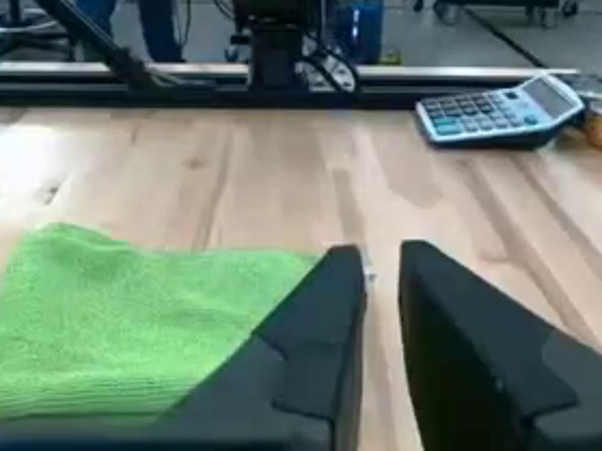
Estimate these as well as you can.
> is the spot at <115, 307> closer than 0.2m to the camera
nope
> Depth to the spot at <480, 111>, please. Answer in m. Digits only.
0.689
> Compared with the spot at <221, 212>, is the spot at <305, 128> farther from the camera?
yep
